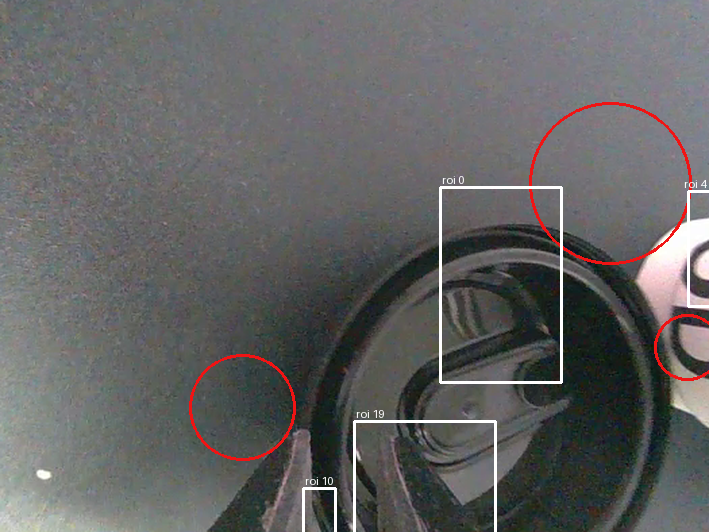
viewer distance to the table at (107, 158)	10.0 cm.
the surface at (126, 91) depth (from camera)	10.1 cm.
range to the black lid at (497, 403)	13.5 cm.
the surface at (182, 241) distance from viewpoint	10.6 cm.
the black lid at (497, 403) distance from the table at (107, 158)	10.7 cm.
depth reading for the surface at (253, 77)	11.0 cm.
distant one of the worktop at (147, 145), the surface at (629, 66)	The surface at (629, 66).
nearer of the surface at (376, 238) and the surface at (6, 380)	The surface at (6, 380).
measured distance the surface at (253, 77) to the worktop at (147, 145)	2.6 cm.
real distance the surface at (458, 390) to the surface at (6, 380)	9.8 cm.
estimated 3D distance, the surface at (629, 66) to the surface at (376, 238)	9.3 cm.
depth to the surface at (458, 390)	13.1 cm.
